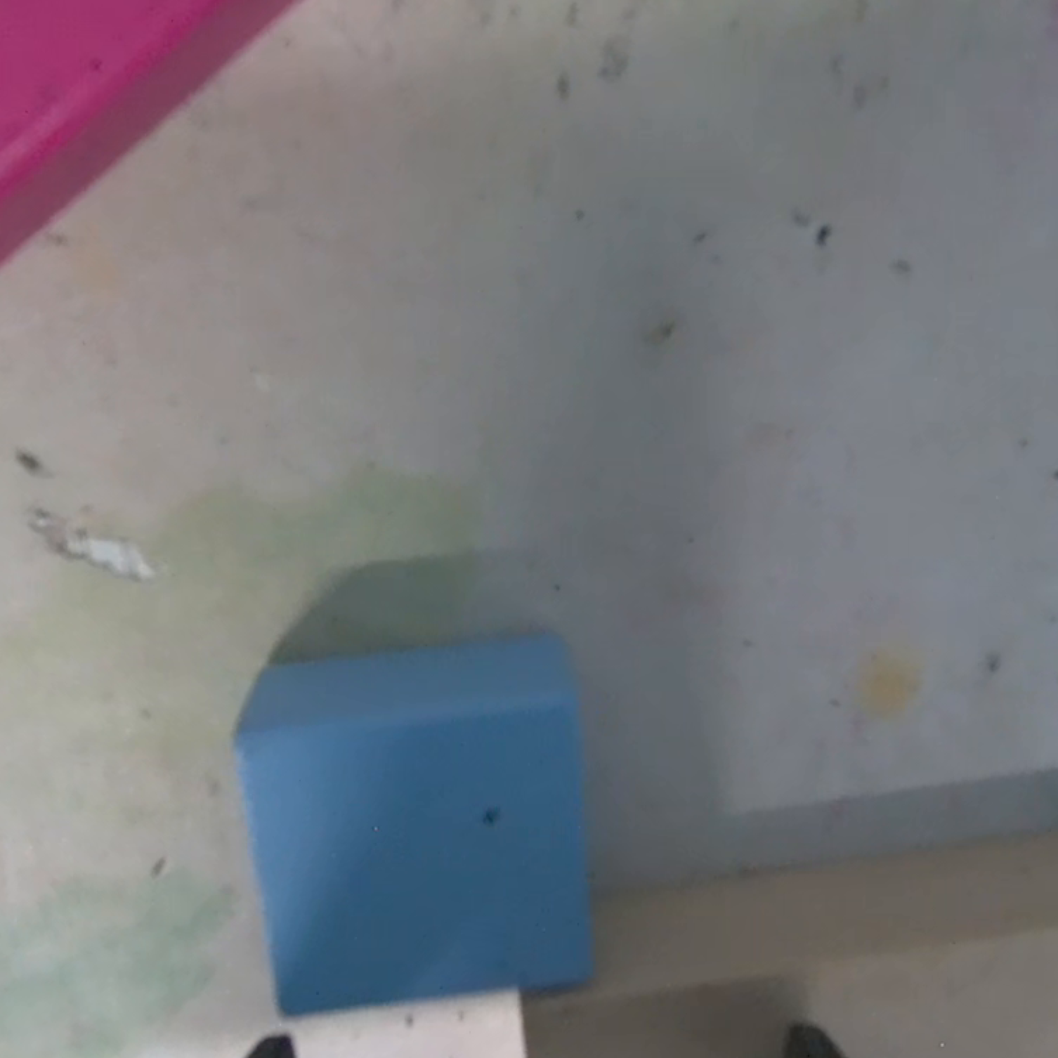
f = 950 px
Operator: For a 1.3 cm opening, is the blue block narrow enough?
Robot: No.
